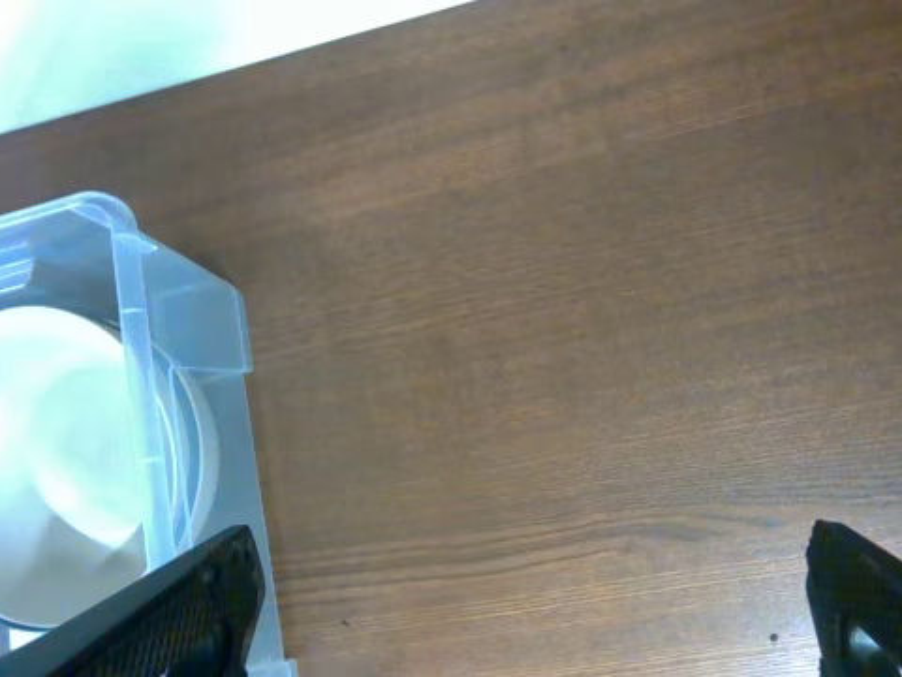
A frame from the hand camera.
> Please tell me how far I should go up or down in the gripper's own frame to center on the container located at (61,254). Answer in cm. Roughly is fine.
Down 4cm.
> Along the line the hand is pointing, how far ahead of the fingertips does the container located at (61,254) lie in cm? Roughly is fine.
Approximately 29cm.
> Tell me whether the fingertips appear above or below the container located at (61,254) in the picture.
Below.
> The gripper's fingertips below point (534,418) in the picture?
Yes.
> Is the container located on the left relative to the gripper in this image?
yes
